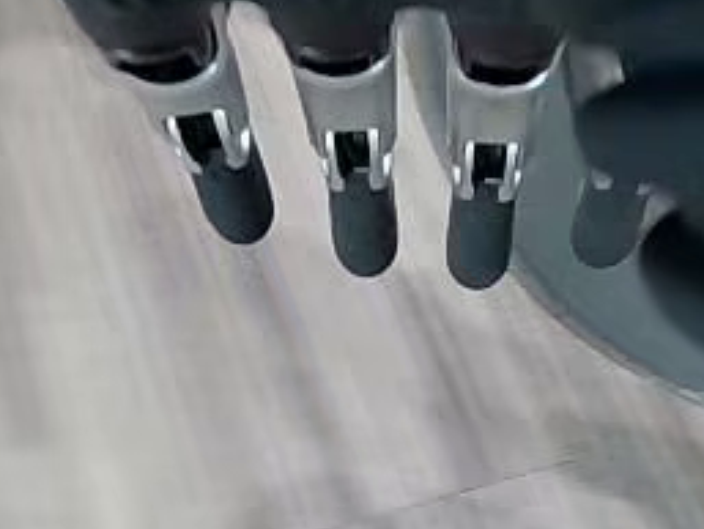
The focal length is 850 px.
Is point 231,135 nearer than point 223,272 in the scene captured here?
Yes

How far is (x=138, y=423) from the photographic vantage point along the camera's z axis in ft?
2.100

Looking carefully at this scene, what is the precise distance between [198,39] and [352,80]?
28 millimetres

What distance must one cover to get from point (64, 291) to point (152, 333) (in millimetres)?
76

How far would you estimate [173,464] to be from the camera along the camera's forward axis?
62.2cm

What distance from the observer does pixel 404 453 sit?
2.080ft

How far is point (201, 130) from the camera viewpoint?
0.150m

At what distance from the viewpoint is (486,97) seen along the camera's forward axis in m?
0.133

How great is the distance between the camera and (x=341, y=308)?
708 millimetres

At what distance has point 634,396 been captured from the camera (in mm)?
673

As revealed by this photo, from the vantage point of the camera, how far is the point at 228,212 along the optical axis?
7.13 inches

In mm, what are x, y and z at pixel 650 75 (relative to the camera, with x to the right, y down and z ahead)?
(21, -13, 61)

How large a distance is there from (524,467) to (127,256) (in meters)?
0.361

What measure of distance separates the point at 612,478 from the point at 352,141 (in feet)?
1.790

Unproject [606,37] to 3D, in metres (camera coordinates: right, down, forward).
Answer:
(0.020, -0.017, 0.069)

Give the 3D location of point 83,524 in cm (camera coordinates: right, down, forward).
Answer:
(-18.5, 18.1, 59.4)

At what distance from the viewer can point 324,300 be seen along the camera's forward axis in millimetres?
712

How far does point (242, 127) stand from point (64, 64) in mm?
738

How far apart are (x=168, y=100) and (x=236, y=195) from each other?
1.45 inches
